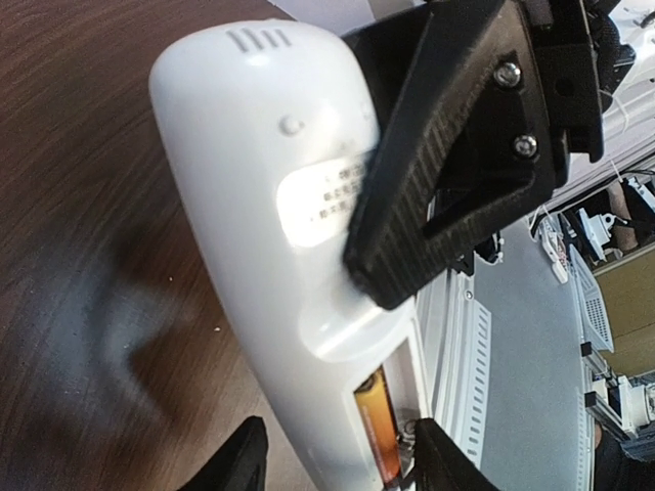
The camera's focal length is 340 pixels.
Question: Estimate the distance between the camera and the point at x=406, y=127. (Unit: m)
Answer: 0.061 meters

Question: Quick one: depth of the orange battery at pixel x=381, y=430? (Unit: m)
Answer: 0.078 meters

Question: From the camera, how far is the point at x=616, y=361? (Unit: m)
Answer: 1.980 meters

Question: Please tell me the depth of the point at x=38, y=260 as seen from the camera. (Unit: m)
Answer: 0.146 meters

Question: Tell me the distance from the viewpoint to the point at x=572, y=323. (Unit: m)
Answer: 0.597 meters

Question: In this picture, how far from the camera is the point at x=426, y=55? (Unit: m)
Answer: 0.065 meters

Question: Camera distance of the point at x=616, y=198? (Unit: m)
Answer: 0.987 meters

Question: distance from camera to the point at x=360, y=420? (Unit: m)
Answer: 0.071 meters

